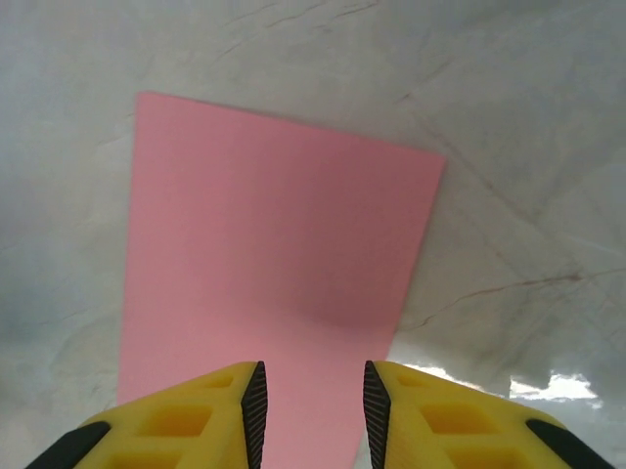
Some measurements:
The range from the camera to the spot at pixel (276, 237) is 0.11 metres.
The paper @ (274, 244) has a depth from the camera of 0.11 metres.
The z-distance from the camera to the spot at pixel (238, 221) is 0.12 metres.
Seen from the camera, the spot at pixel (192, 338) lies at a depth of 0.13 metres.
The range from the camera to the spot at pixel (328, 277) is 0.11 metres.
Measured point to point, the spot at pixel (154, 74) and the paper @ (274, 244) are 0.06 metres apart.
